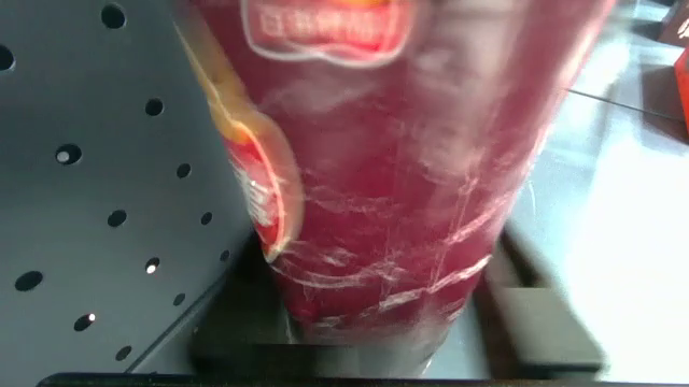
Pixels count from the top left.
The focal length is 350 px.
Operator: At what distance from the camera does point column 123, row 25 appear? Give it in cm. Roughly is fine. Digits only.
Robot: 8
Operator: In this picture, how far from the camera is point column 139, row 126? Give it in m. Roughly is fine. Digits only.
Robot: 0.10
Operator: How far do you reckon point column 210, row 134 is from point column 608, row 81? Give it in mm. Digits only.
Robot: 450
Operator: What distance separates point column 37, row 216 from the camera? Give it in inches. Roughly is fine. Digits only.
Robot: 3
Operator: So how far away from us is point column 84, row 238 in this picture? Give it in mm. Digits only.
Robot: 95
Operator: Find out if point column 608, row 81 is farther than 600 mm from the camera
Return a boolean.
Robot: False
